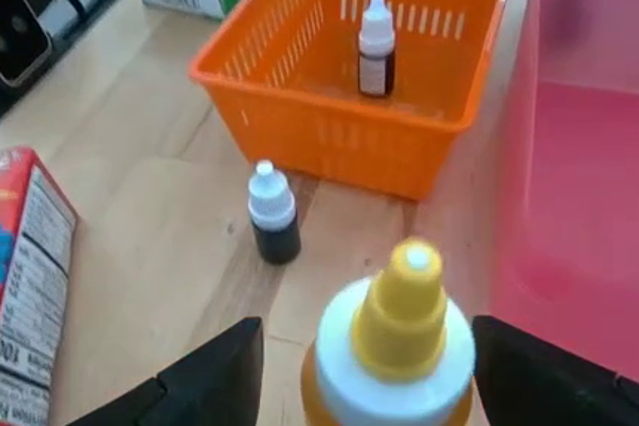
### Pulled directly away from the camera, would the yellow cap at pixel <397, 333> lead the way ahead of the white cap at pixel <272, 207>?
no

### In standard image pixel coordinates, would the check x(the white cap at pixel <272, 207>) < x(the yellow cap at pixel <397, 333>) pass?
yes

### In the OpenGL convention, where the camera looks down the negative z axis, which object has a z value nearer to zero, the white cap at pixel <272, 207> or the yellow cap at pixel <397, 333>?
the yellow cap

